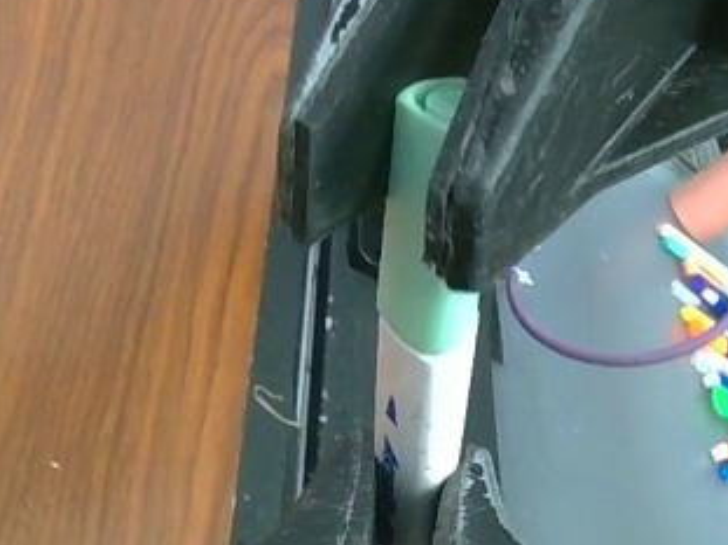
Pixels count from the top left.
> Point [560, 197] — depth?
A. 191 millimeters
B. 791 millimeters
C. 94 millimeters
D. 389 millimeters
C
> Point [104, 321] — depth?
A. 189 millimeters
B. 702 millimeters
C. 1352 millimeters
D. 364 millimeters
D
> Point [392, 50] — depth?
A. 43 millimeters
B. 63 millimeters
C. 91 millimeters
C
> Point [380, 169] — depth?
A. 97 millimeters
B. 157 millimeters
A
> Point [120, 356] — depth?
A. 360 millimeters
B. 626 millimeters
A
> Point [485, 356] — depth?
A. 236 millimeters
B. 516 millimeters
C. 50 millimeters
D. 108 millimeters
B
